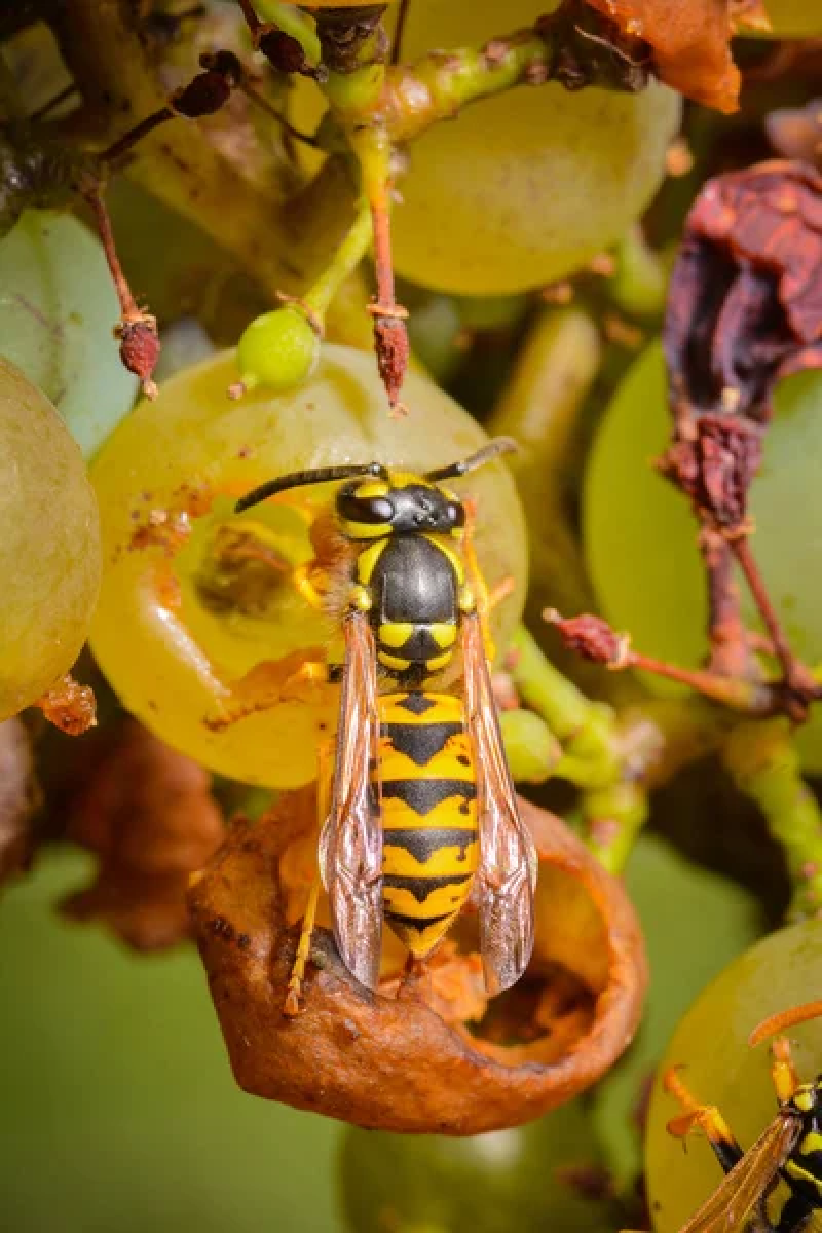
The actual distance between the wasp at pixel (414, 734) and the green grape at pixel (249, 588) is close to 0.7 cm.
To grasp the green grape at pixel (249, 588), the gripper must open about 1.3 cm.
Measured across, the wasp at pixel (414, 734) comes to 0.5 cm.
